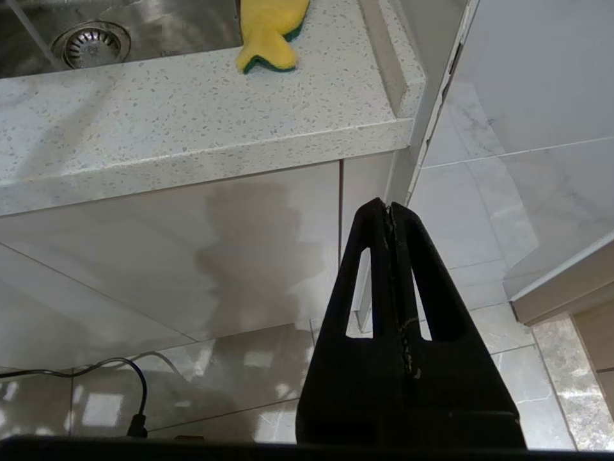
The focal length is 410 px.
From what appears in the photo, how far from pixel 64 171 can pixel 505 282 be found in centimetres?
75.3

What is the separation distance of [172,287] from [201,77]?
375mm

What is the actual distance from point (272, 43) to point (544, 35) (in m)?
0.189

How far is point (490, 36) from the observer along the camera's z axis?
0.217m

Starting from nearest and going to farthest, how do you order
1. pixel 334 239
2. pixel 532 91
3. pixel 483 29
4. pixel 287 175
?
pixel 483 29
pixel 532 91
pixel 287 175
pixel 334 239

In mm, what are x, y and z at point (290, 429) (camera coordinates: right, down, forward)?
(-39, 470, 974)

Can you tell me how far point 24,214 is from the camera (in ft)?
1.230

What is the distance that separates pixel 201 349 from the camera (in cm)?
103.1

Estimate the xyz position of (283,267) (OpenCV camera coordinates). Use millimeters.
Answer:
(-34, 56, 619)

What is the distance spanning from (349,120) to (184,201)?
17.7cm

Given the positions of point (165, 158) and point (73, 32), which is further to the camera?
point (73, 32)

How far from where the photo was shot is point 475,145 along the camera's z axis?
0.318 meters

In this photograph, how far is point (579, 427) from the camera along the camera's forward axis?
35.48 inches

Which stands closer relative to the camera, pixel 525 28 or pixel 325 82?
pixel 525 28

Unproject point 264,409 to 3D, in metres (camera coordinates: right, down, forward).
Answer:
(-0.100, 0.426, 0.989)

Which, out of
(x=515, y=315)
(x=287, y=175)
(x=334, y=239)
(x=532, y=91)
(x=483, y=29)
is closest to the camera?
(x=483, y=29)

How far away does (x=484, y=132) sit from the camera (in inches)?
11.99

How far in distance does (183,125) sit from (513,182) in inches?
12.17

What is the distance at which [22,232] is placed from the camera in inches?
15.97

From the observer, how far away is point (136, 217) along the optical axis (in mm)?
403

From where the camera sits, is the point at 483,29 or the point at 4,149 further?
the point at 4,149

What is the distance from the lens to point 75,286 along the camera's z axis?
1.853 feet

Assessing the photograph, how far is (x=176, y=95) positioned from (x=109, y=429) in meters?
0.972
